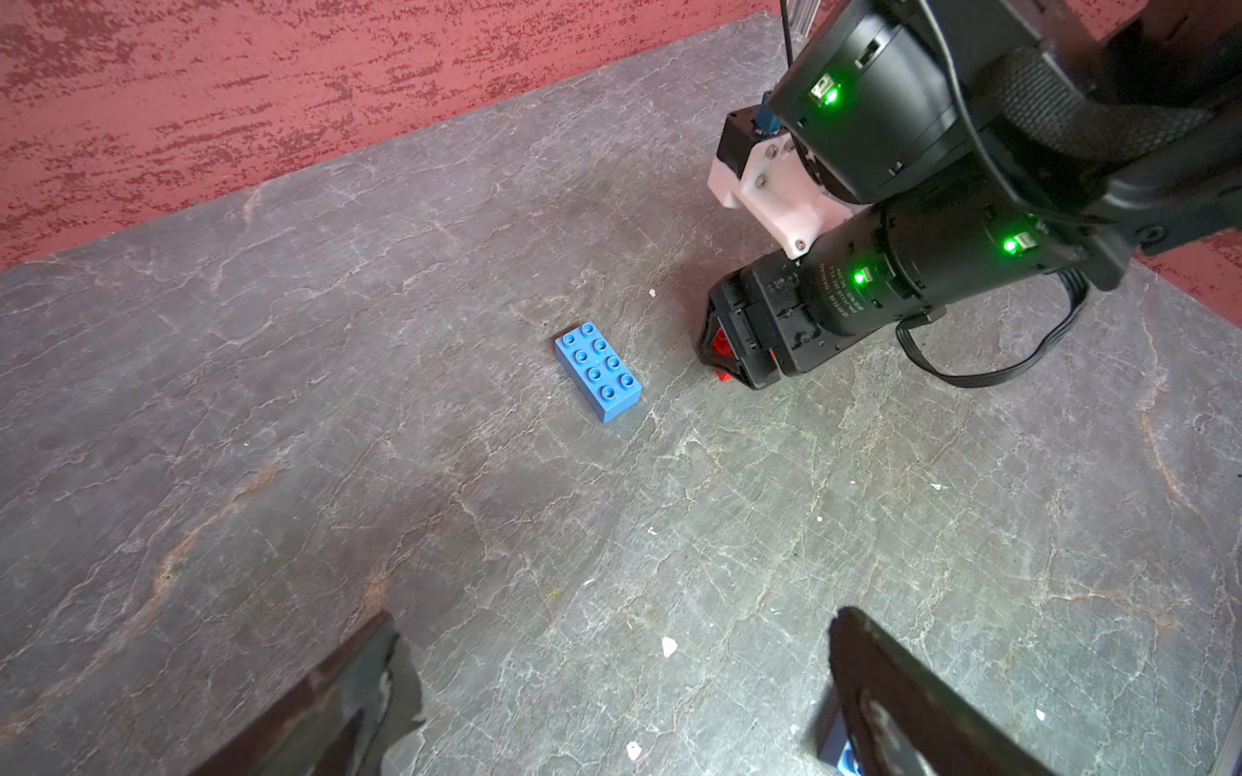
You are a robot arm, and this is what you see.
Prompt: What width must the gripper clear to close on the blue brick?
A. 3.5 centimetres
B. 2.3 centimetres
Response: A

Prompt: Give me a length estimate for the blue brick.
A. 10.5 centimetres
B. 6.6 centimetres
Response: B

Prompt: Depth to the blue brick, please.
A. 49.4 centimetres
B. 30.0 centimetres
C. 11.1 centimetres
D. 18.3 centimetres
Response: B

